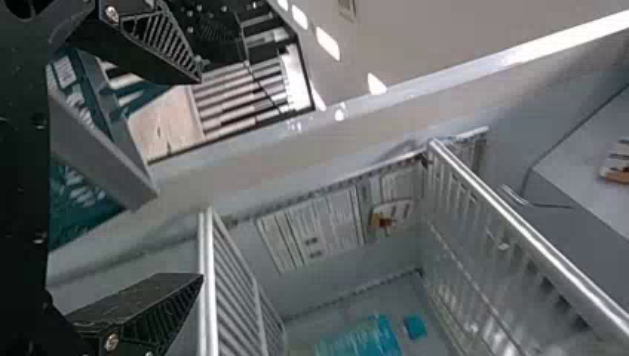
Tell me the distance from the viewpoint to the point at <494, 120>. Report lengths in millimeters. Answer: roughly 434mm
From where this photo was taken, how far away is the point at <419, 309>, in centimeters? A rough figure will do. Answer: roughly 59cm
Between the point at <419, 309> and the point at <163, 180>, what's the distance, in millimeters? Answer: roughly 489mm
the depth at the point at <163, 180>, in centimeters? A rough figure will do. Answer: roughly 35cm
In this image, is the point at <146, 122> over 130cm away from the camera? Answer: yep
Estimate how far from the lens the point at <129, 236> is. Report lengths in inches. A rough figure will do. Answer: roughly 15in
